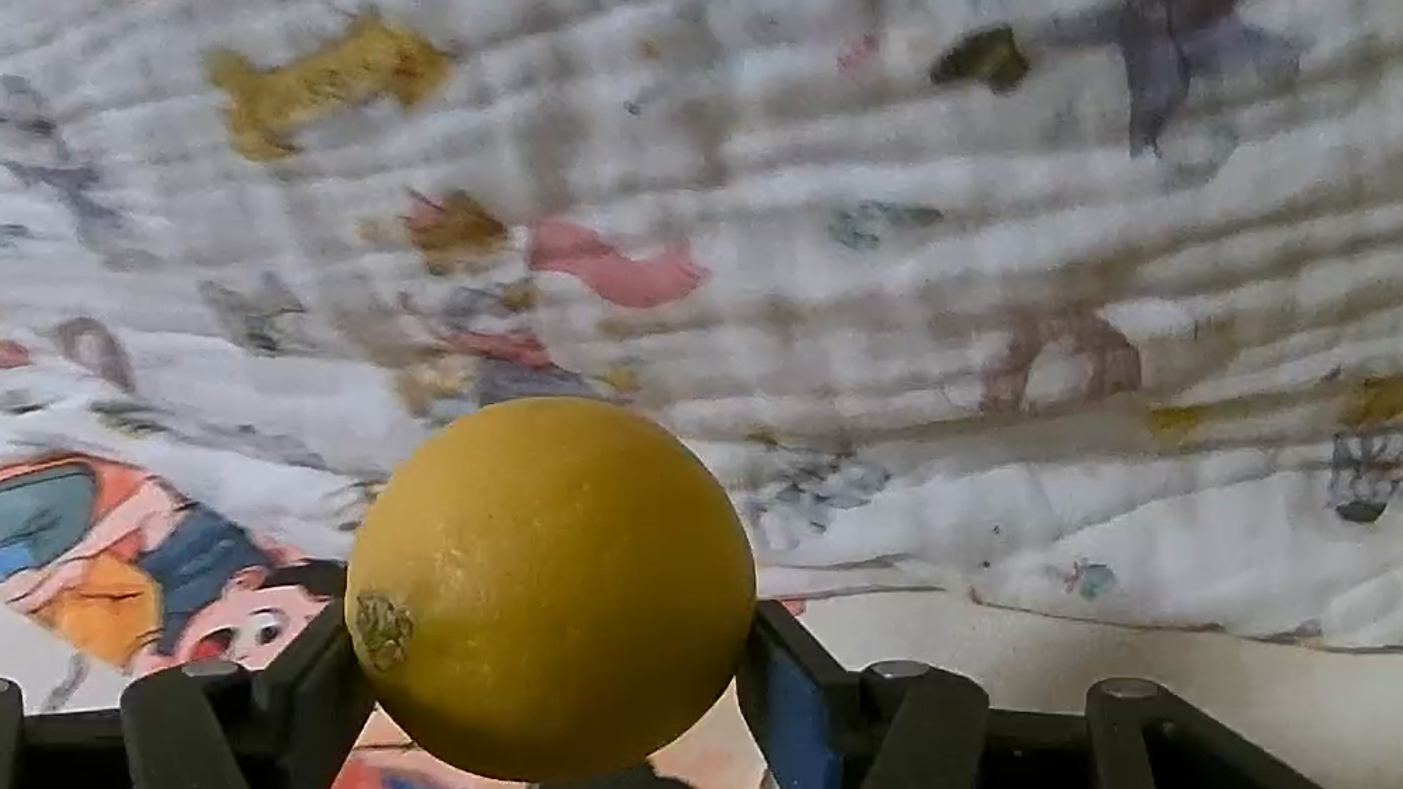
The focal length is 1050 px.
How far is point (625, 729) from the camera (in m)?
0.12
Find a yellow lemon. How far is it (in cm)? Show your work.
Pixel: (548, 604)
Endpoints: (394, 720), (701, 464)
Apparent size = sqrt((701 - 394)^2 + (720 - 464)^2) = 400 px
True size: about 4.9 cm
Depth = focal length * true size / apparent size = 1050 * 4.9 / 400 = 12.9 cm
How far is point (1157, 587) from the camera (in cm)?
21.4
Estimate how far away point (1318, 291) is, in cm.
16.8
